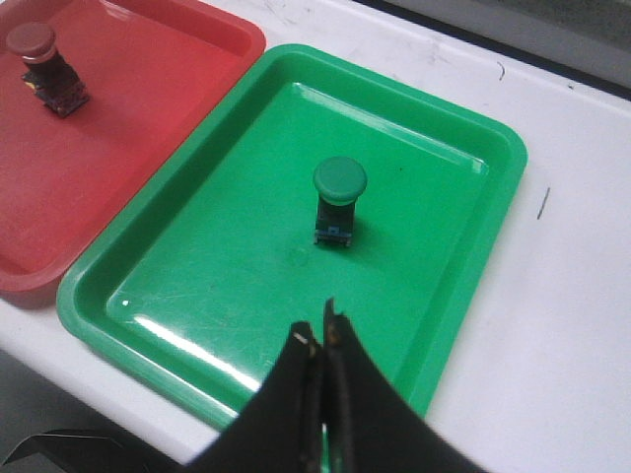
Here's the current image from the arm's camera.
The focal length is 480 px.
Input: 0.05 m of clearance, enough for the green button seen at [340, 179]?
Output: Yes.
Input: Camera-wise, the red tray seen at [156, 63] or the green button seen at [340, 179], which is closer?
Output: The closer one is the green button.
